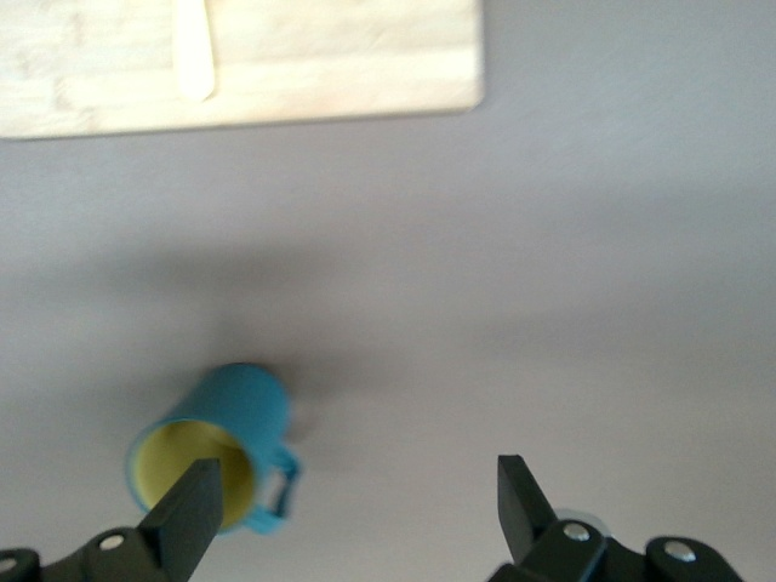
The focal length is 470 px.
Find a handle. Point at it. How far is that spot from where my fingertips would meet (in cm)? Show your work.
Where the fingertips would meet: pixel (360, 463), depth ≈ 16.4 cm
Handle: pixel (192, 51), depth ≈ 30.2 cm
Forward = object depth - fingertip depth = 30.2 - 16.4 = 13.8 cm
Right of the fingertips ≈ -11.8 cm
Down from the fingertips ≈ -21.6 cm
Total distance = √(forward² + right² + down²) = √(13.8² + (-11.8)² + (-21.6)²) = 28.2 cm
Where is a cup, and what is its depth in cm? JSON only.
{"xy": [233, 417], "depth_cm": 28.9}
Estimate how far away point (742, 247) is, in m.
0.346
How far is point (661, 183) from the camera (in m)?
0.337
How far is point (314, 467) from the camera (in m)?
0.385
